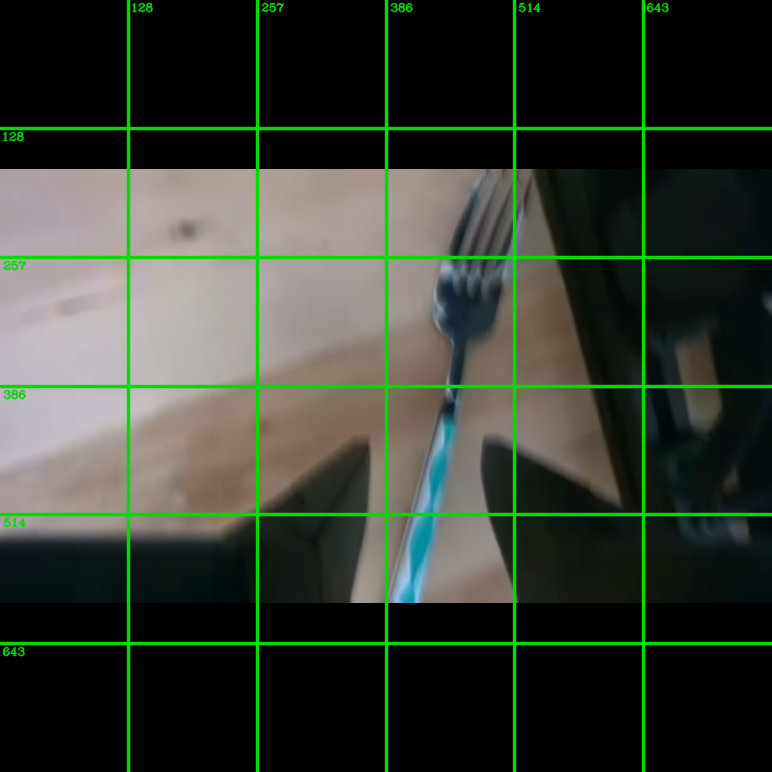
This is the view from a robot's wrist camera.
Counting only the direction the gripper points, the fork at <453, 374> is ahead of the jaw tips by 3.5 cm.
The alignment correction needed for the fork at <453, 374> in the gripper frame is 1.3 cm right and 1.2 cm up.
